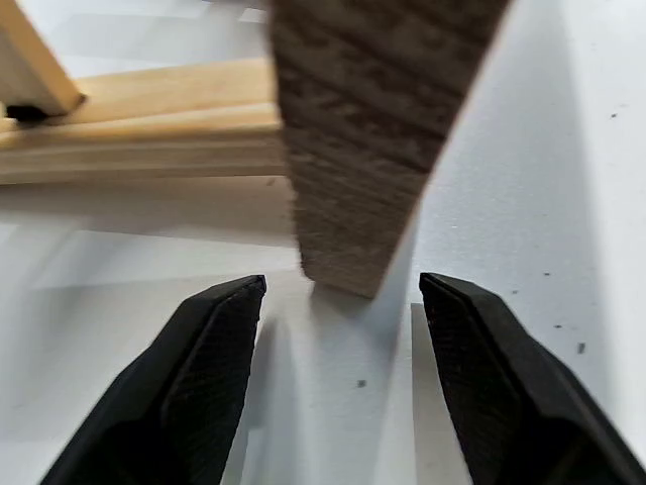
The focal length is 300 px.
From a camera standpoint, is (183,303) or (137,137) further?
(137,137)

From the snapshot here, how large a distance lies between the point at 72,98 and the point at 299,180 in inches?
4.33

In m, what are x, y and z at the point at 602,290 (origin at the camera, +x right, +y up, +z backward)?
(0.094, -0.010, -0.107)

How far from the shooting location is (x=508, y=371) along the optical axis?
0.057 m

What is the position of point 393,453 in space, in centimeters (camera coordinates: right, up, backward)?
(1.7, -5.4, -8.7)

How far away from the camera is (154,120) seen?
0.103 m

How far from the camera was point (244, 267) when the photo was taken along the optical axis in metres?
0.117

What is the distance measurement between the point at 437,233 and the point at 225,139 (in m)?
0.084

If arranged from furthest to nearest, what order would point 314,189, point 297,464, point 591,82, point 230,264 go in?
point 591,82, point 230,264, point 297,464, point 314,189

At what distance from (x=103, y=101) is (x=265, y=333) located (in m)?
0.103

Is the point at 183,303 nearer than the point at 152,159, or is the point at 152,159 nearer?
the point at 183,303

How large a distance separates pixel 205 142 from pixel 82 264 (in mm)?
75

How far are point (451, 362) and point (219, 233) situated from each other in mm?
97

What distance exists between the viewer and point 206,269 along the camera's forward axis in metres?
0.118

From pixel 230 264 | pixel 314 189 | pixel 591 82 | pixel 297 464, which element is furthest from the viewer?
pixel 591 82

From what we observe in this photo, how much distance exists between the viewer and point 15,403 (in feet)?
0.332

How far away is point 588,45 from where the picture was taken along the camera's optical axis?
6.67 inches

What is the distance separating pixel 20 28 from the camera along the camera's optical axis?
8.9 cm

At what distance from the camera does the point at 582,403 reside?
0.180 feet

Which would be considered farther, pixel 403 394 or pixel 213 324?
pixel 403 394

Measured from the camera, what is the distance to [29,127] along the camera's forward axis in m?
0.115

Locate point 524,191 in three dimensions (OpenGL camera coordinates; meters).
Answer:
(0.080, 0.029, -0.128)

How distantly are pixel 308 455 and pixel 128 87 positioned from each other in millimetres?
136
